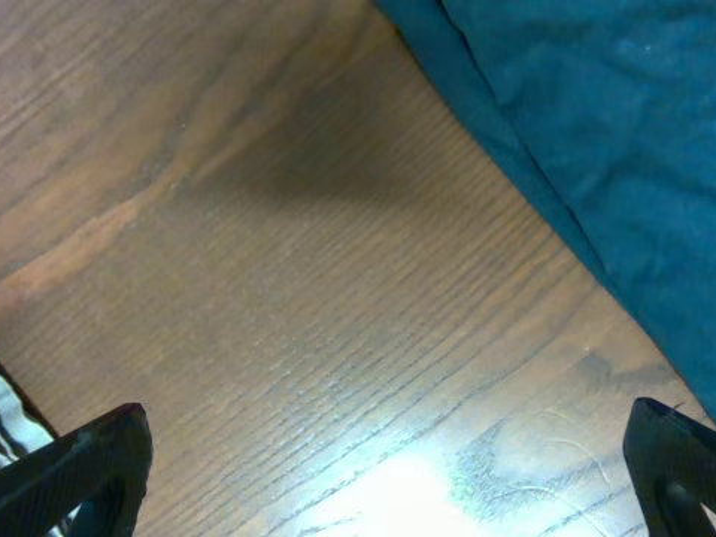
In this image, the depth of the navy blue garment near (686,149) is roughly 0.22 m.
The estimated depth of the surface at (440,217) from the camera is 0.23 m.
The distance separating the navy blue garment near (686,149) and the surface at (24,278) is roughly 0.33 m.
The surface at (293,227) and the surface at (111,443) are 0.16 m apart.
The surface at (633,200) appears at a camera distance of 0.22 m.
Between the surface at (111,443) and the surface at (24,278), the one that lies farther from the camera is the surface at (24,278).
The surface at (679,449) appears at a camera distance of 0.08 m.
